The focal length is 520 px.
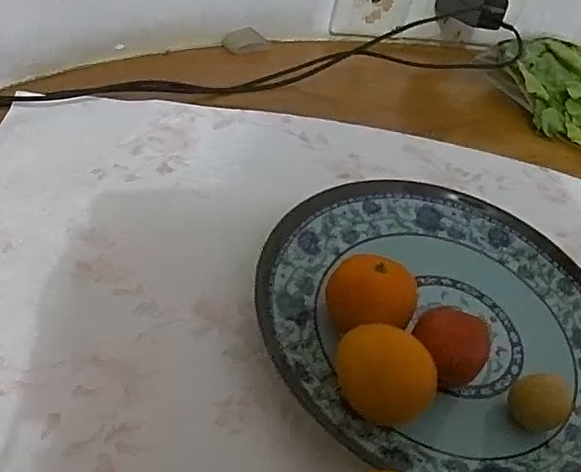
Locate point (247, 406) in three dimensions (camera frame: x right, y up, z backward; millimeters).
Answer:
(-16, -59, -176)

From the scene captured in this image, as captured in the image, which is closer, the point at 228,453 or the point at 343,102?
the point at 228,453

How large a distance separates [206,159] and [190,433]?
172mm

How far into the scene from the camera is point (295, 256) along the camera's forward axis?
0.731 ft

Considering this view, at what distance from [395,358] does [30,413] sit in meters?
0.130

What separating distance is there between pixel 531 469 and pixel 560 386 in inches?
1.35

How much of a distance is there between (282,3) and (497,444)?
421 mm

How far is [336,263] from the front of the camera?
0.756 feet

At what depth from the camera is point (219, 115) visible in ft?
1.128

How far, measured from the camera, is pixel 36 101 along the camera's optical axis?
1.096 ft

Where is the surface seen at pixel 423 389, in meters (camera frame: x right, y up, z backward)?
(0.043, -0.050, -0.160)

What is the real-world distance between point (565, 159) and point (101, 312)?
388 millimetres

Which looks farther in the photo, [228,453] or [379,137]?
[379,137]

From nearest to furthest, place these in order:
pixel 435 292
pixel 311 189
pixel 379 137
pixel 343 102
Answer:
pixel 435 292 < pixel 311 189 < pixel 379 137 < pixel 343 102

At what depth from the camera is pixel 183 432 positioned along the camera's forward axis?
165mm

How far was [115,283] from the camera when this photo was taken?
0.696ft

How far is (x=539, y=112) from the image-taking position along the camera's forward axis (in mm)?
441

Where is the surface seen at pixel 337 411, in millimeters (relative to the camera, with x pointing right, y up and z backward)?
(16, -59, -168)

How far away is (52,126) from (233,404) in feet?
0.769

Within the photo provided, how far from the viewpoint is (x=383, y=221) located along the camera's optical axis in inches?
10.17

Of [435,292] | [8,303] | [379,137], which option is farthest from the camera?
[379,137]

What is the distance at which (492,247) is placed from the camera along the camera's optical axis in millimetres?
261

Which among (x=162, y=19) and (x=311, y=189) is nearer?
(x=311, y=189)
